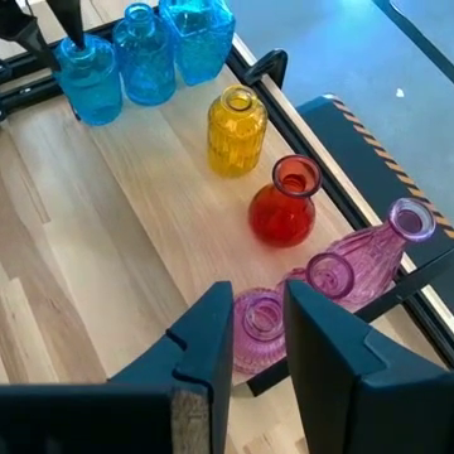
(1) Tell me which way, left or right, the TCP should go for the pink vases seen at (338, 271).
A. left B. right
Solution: B
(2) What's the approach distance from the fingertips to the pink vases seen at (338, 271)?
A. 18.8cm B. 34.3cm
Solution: A
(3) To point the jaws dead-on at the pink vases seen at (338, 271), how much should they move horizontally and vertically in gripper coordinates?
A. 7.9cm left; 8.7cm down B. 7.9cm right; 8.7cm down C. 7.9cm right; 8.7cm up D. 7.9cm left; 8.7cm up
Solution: B
